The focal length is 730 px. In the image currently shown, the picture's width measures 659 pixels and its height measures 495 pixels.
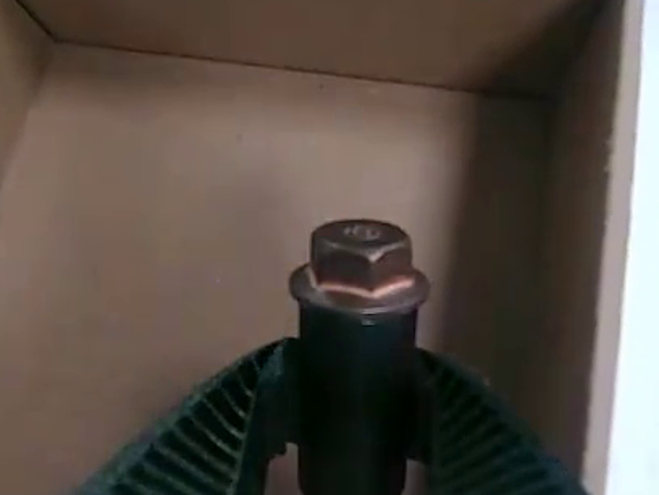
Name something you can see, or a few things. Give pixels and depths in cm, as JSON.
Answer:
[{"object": "copper bolt", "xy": [359, 267], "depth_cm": 11.4}, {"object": "cardboard box", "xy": [249, 148], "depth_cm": 19.5}, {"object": "black sleeve", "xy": [356, 392], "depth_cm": 11.9}]

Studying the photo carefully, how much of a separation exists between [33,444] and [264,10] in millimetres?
116

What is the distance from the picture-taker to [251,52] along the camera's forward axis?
0.626 ft

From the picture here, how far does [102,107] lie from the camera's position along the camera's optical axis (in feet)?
0.670

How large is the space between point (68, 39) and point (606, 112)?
5.73 inches

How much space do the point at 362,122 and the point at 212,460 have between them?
0.368 ft

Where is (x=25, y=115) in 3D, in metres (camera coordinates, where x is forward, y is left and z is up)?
(0.203, 0.082, 0.035)

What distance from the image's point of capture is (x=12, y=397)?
0.181m

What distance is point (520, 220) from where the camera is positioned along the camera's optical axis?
0.177 meters

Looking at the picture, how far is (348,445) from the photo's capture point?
0.123 metres

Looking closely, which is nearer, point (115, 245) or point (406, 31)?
point (406, 31)

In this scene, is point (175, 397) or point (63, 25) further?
point (63, 25)

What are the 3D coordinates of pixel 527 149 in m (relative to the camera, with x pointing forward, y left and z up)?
(0.183, -0.050, 0.025)

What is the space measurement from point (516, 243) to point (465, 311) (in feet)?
0.069

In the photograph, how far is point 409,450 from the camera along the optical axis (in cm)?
12.9

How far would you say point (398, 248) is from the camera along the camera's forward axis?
0.381 ft

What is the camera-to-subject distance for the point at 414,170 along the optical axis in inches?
7.32

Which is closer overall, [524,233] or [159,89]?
[524,233]
